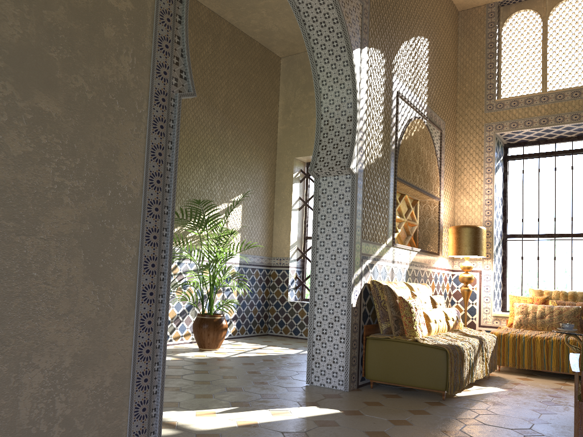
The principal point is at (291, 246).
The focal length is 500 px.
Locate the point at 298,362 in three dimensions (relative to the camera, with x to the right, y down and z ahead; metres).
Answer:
(0.13, 2.18, 9.46)

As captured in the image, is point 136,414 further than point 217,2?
No

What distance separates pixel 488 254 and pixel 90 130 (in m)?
9.30

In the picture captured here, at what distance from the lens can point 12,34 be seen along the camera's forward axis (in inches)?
129

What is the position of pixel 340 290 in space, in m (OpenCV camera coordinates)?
(0.70, 0.63, 7.27)

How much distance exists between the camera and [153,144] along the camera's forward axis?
4.22 metres

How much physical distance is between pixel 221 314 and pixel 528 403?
6.34m

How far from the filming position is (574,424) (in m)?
4.94

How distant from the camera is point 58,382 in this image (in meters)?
3.52

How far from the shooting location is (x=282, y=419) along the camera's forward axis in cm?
552

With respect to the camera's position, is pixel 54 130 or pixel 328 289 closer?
pixel 54 130

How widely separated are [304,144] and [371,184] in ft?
21.1

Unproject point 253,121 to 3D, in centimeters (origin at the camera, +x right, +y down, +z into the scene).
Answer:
(-103, -336, 1352)

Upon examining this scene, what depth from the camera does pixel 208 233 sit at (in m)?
11.7

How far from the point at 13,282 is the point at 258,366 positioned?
606 centimetres

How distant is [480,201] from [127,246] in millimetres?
9057

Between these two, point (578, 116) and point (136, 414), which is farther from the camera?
point (578, 116)

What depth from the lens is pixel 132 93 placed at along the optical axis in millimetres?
4059

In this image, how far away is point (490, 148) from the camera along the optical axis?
11.1 m

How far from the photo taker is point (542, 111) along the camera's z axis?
10598mm

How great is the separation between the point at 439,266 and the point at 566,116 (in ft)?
13.1

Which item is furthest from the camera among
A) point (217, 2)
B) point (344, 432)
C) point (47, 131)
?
point (217, 2)

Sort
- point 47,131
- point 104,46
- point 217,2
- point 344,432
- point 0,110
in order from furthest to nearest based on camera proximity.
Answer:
point 217,2 → point 344,432 → point 104,46 → point 47,131 → point 0,110
